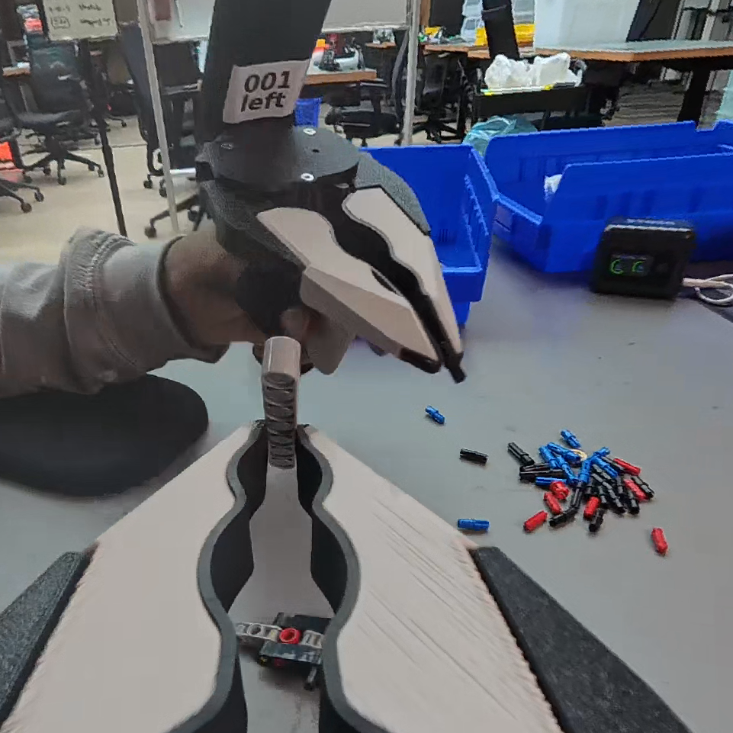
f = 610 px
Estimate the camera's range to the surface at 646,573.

Approx. 292 millimeters

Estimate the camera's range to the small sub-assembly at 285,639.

Approx. 232 millimeters

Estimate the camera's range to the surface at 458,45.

Approx. 5051 millimeters

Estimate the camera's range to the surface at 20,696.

Approx. 61 millimeters

